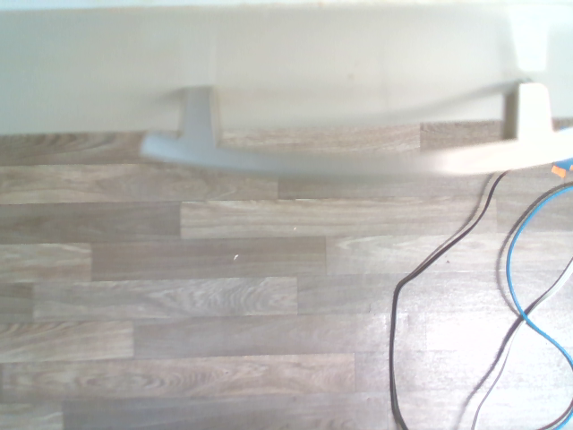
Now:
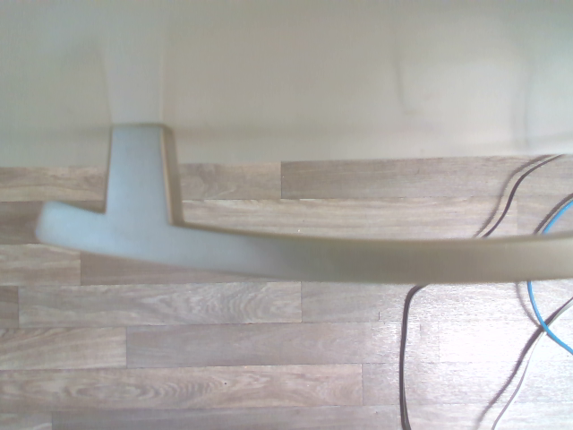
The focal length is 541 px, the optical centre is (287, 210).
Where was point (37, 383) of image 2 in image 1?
[49, 374]
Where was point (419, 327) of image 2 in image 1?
[407, 317]
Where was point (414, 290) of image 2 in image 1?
[402, 283]
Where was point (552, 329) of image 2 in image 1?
[531, 318]
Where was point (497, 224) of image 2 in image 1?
[477, 221]
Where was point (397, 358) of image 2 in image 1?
[387, 347]
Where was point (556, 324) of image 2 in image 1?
[535, 314]
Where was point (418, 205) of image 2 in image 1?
[405, 204]
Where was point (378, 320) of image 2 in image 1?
[369, 311]
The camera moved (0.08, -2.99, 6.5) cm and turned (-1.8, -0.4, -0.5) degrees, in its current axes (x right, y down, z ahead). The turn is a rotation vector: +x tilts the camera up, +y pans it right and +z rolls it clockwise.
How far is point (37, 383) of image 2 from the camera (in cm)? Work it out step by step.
Match in image 1: (49, 374)
Lens distortion: small
With the camera's turn undone = (49, 374) rotated by (1.8, 0.4, 0.5) degrees = (54, 353)
Shift in y = 353 − 383 = -30 px
Pixels from centre = 353 − 210 = 143 px
Depth = (focal length × move down − pixels from centre × move ahead) / shift = (541 × (-2.99) − 143 × 6.5) / (-30) = (-1617.59 − 929.5) / (-30) = -2547.09 / (-30) = 84.9 cm
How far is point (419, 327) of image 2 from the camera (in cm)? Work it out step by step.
Match in image 1: (407, 317)
Lens distortion: small
With the camera's turn undone = (407, 317) rotated by (1.8, 0.4, 0.5) degrees = (409, 301)
Shift in y = 301 − 327 = -26 px
Pixels from centre = 301 − 210 = 91 px
Depth = (focal length × move down − pixels from centre × move ahead) / shift = (541 × (-2.99) − 91 × 6.5) / (-26) = (-1617.59 − 591.5) / (-26) = -2209.09 / (-26) = 85.0 cm
